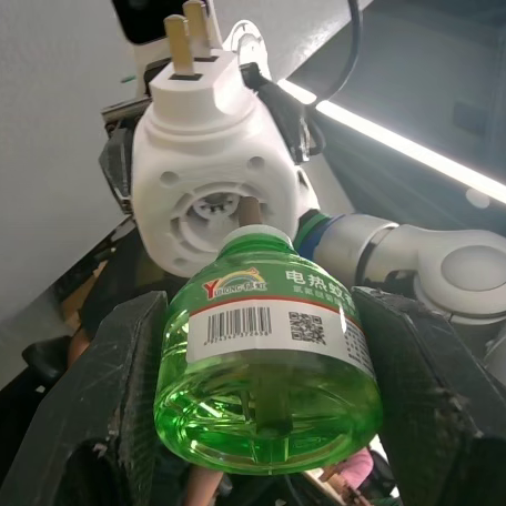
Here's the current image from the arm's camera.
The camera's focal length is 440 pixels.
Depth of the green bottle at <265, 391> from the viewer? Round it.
8 cm.

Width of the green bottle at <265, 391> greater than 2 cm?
Yes.

